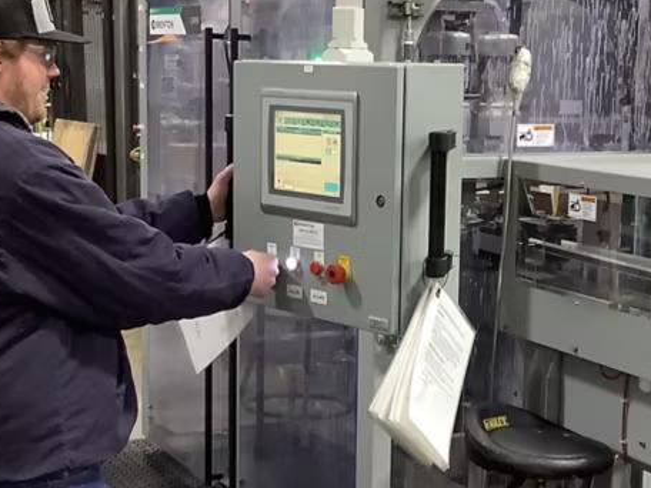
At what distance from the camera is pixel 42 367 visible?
1930mm

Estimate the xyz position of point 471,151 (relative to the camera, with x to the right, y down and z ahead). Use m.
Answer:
(0.37, -0.23, 3.08)

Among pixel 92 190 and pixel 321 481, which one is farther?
pixel 321 481

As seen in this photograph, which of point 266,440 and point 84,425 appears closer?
point 84,425

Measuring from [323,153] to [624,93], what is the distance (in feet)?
3.90

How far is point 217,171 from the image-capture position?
11.8 feet

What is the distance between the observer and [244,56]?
133 inches

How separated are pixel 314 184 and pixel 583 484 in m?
1.07

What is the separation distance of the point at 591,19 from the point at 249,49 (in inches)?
36.7

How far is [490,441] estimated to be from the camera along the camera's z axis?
2683 millimetres

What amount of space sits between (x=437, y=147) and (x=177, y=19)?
5.73 ft

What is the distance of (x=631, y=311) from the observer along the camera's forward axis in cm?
259

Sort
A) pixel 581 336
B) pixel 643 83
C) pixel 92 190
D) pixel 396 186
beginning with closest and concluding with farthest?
pixel 92 190, pixel 396 186, pixel 581 336, pixel 643 83

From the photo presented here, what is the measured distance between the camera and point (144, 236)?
1.98 meters

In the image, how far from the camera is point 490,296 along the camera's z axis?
10.3 ft

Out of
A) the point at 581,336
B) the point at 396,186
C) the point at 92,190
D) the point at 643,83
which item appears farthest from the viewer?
the point at 643,83

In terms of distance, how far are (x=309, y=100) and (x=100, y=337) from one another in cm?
70

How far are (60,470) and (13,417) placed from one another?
117mm

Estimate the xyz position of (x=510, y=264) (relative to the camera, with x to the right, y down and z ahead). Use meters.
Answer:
(0.46, 0.05, 2.99)

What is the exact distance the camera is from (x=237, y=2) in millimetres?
3365

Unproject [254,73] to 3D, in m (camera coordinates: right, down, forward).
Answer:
(-0.15, -0.36, 2.57)

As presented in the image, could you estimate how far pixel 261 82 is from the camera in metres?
2.55

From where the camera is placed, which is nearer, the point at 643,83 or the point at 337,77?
the point at 337,77
